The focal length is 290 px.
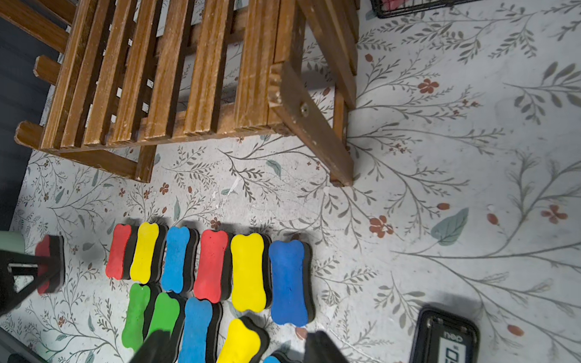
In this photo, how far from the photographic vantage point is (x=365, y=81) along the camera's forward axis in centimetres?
31.7

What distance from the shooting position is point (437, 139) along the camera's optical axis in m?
0.278

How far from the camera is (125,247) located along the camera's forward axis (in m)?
0.365

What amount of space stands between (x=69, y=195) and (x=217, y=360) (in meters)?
0.423

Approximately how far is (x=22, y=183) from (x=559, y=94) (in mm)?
870

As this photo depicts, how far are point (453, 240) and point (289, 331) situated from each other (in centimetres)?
16.1

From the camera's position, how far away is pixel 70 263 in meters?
0.433

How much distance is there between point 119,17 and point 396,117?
0.284m

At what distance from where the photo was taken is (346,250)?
282mm

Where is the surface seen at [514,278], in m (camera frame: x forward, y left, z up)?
(0.238, -0.156, -0.065)

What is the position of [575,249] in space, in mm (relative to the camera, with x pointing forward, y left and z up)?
(232, -187, -43)

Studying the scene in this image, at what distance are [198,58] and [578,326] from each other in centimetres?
30.1

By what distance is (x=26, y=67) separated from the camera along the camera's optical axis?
587 millimetres

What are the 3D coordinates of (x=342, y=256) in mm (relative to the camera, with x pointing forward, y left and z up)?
(282, -45, -65)

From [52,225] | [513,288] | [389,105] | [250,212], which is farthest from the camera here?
[52,225]

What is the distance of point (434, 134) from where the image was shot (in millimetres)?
280

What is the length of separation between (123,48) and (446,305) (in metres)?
0.344

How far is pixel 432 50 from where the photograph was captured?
29.8 centimetres

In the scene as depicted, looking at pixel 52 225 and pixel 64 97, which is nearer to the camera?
pixel 64 97

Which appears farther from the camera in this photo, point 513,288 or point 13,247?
point 13,247

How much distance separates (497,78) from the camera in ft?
0.897

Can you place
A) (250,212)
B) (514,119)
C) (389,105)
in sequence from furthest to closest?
(250,212), (389,105), (514,119)

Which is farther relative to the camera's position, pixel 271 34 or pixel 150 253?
pixel 150 253
